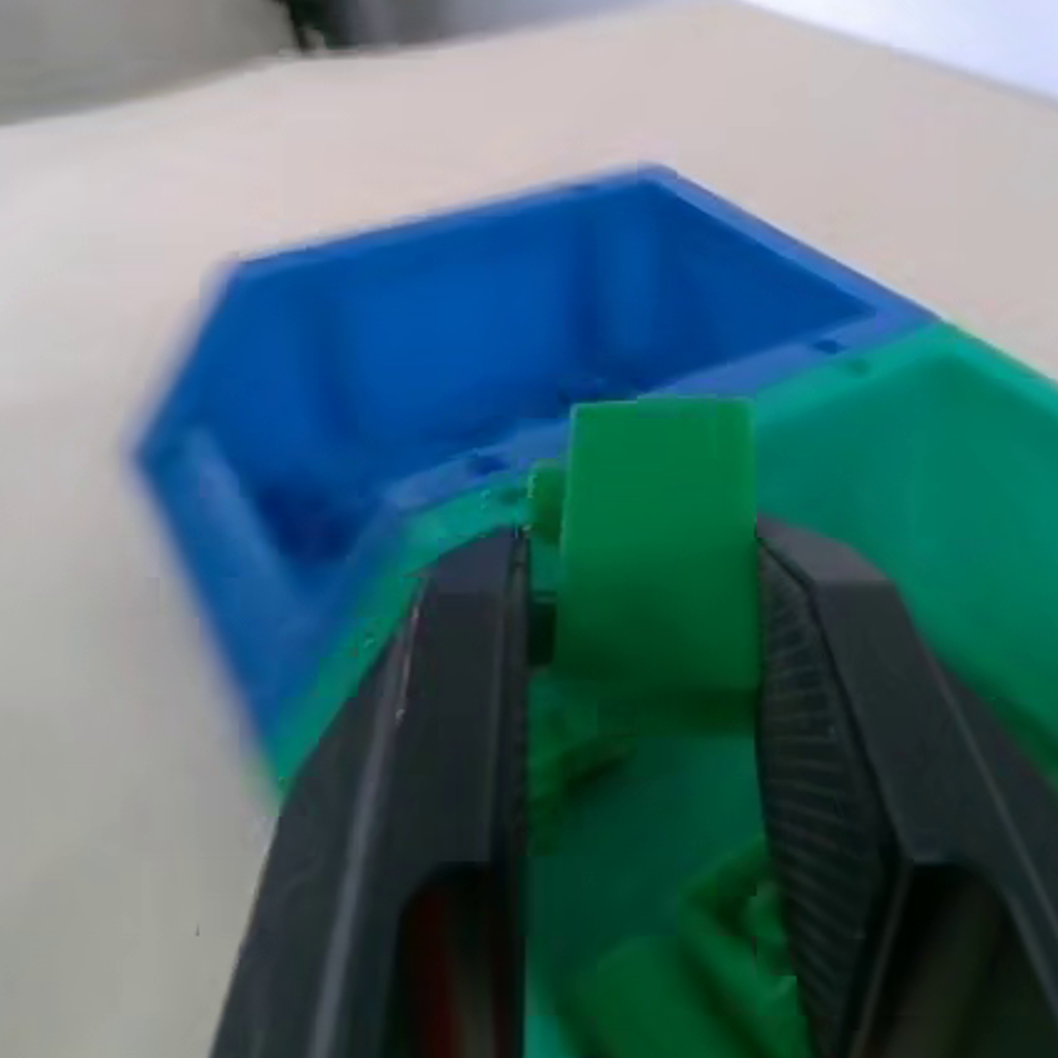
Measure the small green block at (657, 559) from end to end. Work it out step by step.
Actual span: about 2.8 cm
Edges: (657, 399), (657, 690)
Apparent span = 690 - 399 = 291 px
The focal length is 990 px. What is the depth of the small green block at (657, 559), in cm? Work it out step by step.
Distance = focal length * actual span / apparent span = 990 * 2.8 / 291 = 9.5 cm
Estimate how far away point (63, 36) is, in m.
0.878
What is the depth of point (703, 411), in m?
0.095
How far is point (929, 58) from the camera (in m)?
0.673
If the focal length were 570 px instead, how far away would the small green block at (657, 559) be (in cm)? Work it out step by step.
Distance = focal length * actual span / apparent span = 570 * 2.8 / 291 = 5.5 cm
